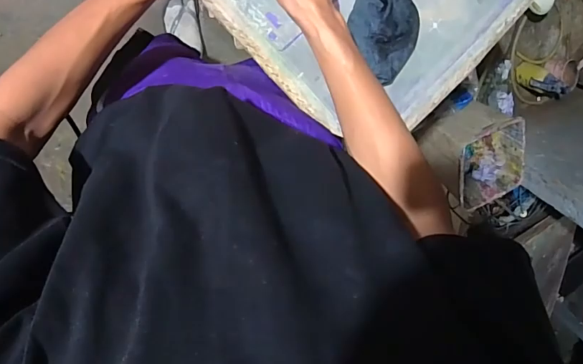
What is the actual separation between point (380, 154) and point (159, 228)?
9.92 inches

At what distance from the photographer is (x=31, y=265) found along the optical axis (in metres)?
0.205

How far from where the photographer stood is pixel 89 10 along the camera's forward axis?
1.162 ft

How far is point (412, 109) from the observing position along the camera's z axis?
628 millimetres

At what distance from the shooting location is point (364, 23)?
543 millimetres

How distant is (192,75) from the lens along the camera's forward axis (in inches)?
19.36

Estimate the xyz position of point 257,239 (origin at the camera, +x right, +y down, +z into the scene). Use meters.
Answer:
(-0.019, 0.033, 0.251)

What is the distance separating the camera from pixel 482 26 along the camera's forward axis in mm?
594

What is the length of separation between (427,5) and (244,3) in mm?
290

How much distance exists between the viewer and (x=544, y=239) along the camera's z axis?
76.61 inches

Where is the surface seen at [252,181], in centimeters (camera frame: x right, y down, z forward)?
(-2.6, -0.1, 29.6)

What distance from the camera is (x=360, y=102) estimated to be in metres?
0.437

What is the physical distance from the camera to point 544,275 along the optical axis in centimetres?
214.6

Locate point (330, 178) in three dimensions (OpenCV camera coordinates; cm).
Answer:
(3.1, -0.2, 35.5)
